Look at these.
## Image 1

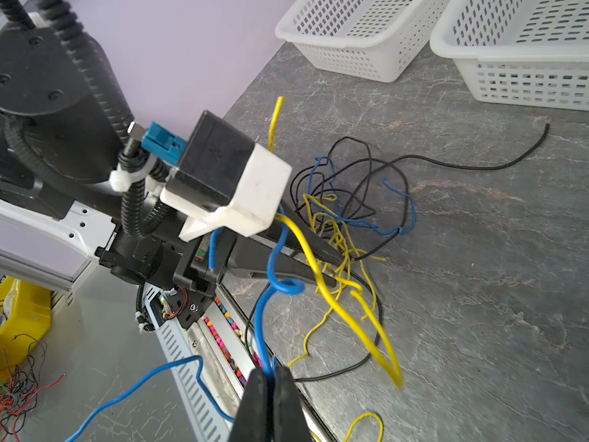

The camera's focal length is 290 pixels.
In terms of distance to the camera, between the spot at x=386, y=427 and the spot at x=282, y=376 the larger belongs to the spot at x=386, y=427.
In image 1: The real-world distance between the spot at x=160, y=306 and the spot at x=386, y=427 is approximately 0.391 m.
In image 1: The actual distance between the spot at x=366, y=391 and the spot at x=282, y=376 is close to 0.264 m.
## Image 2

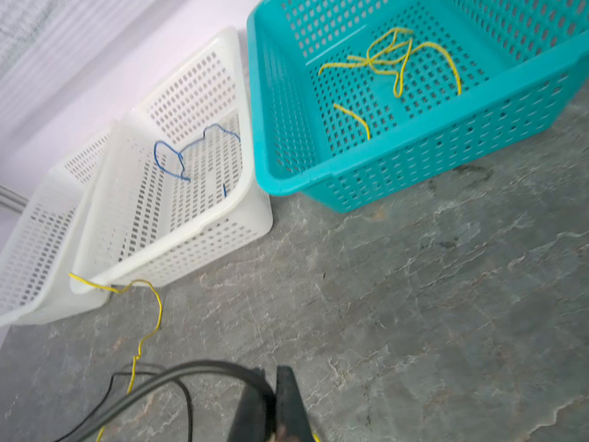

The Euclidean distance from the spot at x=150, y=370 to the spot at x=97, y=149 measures 0.447 m.
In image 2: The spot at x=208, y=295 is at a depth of 0.354 m.
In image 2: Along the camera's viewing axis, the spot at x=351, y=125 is 0.365 m out.
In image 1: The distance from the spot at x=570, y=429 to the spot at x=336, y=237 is 0.254 m.
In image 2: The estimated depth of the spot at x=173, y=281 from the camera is 0.396 m.
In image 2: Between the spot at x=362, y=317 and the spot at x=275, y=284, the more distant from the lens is the spot at x=275, y=284.
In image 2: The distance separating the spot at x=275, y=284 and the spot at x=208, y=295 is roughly 0.097 m.
